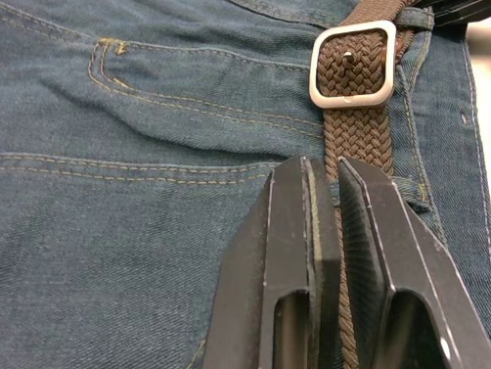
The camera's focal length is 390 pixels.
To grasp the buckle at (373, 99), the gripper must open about 4.3 centimetres.
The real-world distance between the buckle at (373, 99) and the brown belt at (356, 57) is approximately 2.4 centimetres.
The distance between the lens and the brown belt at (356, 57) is 19.3 centimetres.
